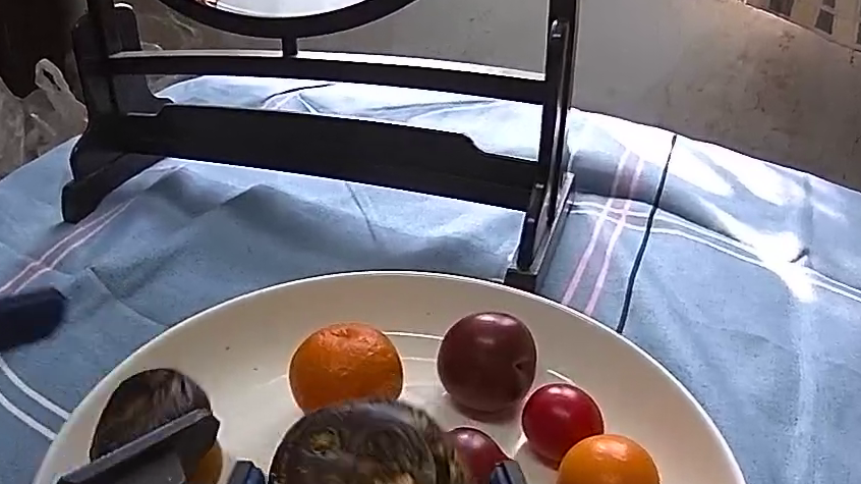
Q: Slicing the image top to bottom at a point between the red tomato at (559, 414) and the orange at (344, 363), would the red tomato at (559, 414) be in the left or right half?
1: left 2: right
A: 2
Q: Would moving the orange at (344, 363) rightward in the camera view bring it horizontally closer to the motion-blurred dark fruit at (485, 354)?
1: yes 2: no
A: 1
